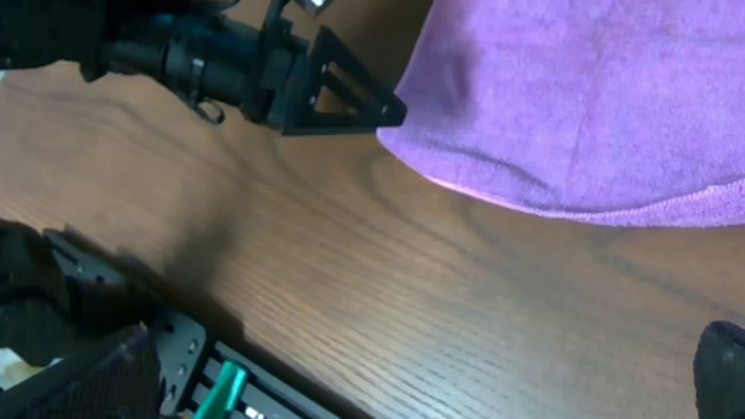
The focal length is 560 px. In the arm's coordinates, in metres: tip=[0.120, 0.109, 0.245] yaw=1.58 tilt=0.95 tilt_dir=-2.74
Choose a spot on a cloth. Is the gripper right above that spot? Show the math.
Cloth: pixel (626, 87)
Spot straight below the gripper: (643, 402)
Error right in the picture ≈ 0.018 m (as if seen from straight overhead; perspective puts the point's pixel left of the landing spot)
Error up in the picture ≈ 0.191 m
Picture right, in the arm's axes = (cos(yaw), sin(yaw)) = (cos(1.58), sin(1.58)) = (-0.009, 1.000)
Picture up, in the arm's axes = (-sin(yaw), cos(yaw)) = (-1.000, -0.009)
Move = error right · picture right + error up · picture up = 0.018 · (-0.009, 1.000) + 0.191 · (-1.000, -0.009) = (-0.191, 0.016) m
Goal = tip + move = (0.120, 0.109) + (-0.191, 0.016) = (-0.071, 0.125) m
Distance to move = √((-0.191)² + 0.016²) = 0.192 m
Lined up (within 0.02 m)? 0.192 ≥ 0.02, so no
